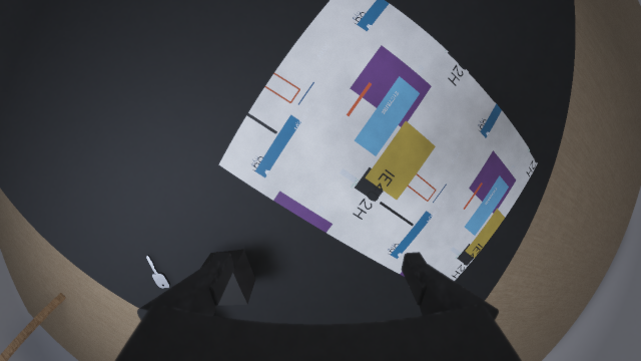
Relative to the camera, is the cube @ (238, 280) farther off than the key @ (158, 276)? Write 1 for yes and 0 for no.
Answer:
0
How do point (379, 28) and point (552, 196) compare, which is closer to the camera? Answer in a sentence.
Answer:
Between point (379, 28) and point (552, 196), the one more in the foreground is point (379, 28).
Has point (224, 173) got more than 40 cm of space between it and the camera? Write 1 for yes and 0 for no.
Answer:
0
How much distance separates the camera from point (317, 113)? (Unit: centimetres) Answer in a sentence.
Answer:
Along the camera's viewing axis, point (317, 113) is 19.5 cm out.
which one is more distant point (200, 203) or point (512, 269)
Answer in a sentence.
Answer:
Checking point (200, 203) against point (512, 269), the farther from the camera turns out to be point (512, 269).
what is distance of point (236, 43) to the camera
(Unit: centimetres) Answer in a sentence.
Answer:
Along the camera's viewing axis, point (236, 43) is 17.6 cm out.
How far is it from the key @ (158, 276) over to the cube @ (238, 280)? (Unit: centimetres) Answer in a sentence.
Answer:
The real-world distance between the key @ (158, 276) and the cube @ (238, 280) is approximately 13.6 cm.
